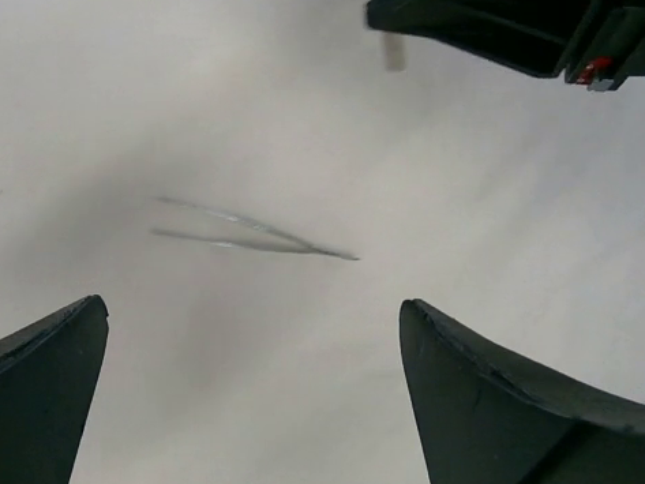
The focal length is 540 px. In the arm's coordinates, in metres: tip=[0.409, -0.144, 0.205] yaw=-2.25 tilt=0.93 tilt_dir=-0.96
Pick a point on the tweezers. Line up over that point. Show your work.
Tweezers: pixel (300, 247)
Going straight down, the gripper lands at: (160, 272)
Error right in the picture ~ 0.091 m
Error up in the picture ~ 0.016 m
Picture right, in the arm's axes = (cos(yaw), sin(yaw)) = (cos(-2.25), sin(-2.25)) = (-0.628, -0.778)
Picture up, in the arm's axes = (-sin(yaw), cos(yaw)) = (0.778, -0.628)
Move = error right * picture right + error up * picture up = 0.091 * (-0.628, -0.778) + 0.016 * (0.778, -0.628) = (-0.045, -0.081) m
New position = tip + move = (0.409, -0.144) + (-0.045, -0.081) = (0.364, -0.225) m
Length of the move = sqrt((-0.045)**2 + (-0.081)**2) = 0.093 m
Lined up to begin with (within 0.02 m)? 0.093 >= 0.02, so no
